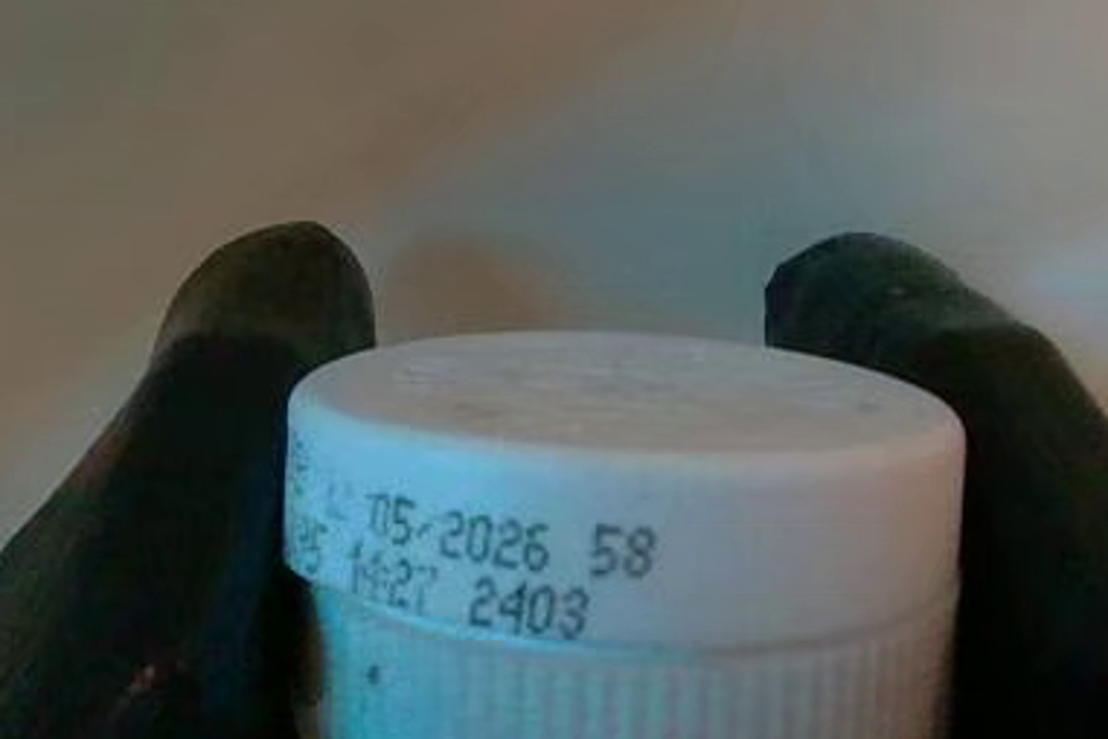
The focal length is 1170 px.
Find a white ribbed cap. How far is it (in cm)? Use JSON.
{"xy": [626, 583], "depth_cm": 5.5}
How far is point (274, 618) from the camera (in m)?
0.060
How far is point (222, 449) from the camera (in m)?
0.064
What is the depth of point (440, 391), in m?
0.064
